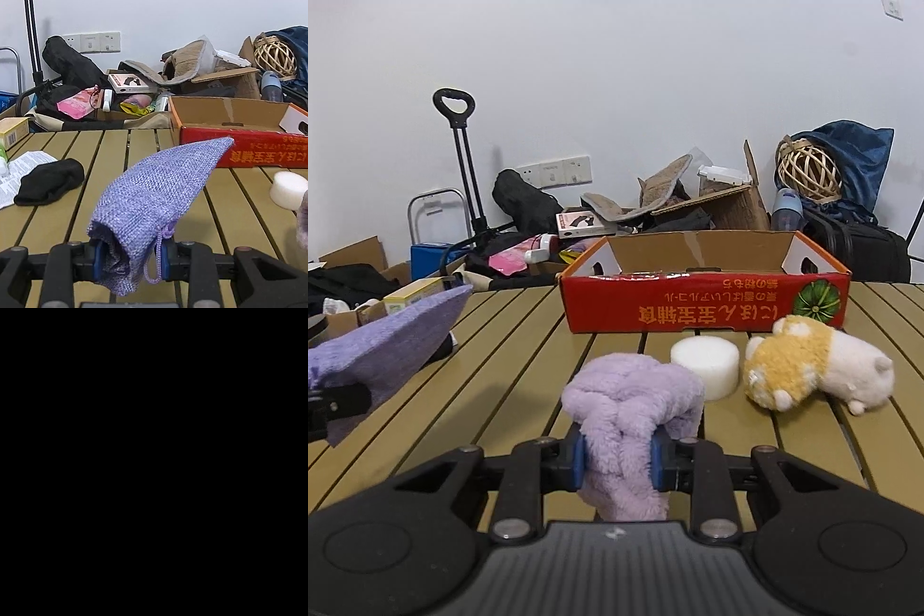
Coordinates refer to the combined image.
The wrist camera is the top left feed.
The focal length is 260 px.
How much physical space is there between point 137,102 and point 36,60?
1.458ft

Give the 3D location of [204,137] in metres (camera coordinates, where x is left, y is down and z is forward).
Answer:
(-0.082, -0.027, 0.413)

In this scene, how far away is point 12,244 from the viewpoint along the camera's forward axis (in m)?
0.260

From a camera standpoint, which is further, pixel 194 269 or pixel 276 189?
pixel 276 189

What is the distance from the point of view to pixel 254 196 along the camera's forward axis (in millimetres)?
364

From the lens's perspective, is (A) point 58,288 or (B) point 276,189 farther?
(B) point 276,189

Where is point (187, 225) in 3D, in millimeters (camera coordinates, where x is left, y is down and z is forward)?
(-41, 87, 307)

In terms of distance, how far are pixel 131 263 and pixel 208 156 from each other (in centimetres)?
9.2

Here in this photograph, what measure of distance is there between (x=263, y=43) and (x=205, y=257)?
44.20 inches

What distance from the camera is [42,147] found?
1.724 ft

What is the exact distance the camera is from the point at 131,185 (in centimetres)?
14.0

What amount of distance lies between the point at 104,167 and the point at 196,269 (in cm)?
37.3

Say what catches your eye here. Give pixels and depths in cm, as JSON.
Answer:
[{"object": "wicker ball", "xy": [274, 55], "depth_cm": 95.3}, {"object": "blue bag", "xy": [307, 46], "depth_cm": 91.2}, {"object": "black trolley handle", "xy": [28, 19], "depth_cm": 75.3}]

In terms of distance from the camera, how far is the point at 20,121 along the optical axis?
55.7 cm

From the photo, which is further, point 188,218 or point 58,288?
point 188,218

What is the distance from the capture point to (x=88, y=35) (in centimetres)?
103.7

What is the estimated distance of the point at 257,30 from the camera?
3.449 feet

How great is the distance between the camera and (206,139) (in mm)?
413
